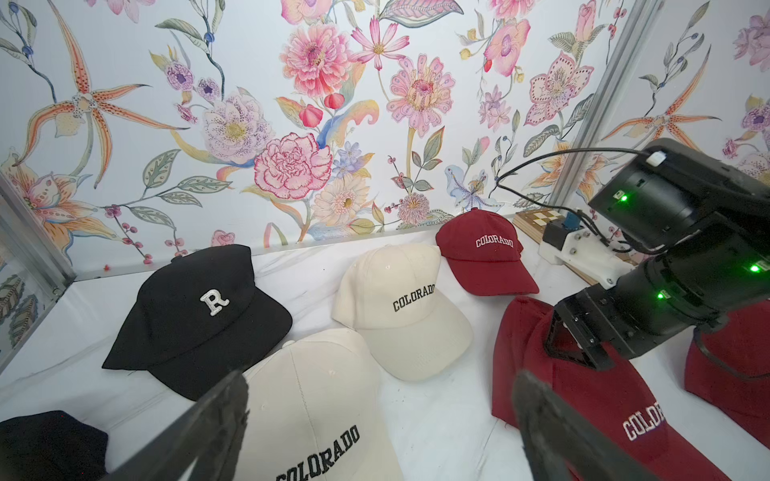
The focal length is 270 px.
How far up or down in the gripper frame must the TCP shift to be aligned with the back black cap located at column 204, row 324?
For the arm to point straight at the back black cap located at column 204, row 324, its up/down shift in the end effector's frame is 18.9cm down.
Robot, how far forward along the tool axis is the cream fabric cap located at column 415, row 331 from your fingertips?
24.6cm more.
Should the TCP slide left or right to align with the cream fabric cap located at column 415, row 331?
Should be right.
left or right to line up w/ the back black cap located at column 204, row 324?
Left, as far as I can tell.
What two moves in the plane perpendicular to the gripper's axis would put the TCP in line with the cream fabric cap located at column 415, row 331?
It's 5.3cm right and 22.6cm down in the gripper's frame.
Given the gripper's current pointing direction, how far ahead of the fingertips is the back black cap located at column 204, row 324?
That'd be 22.2cm.
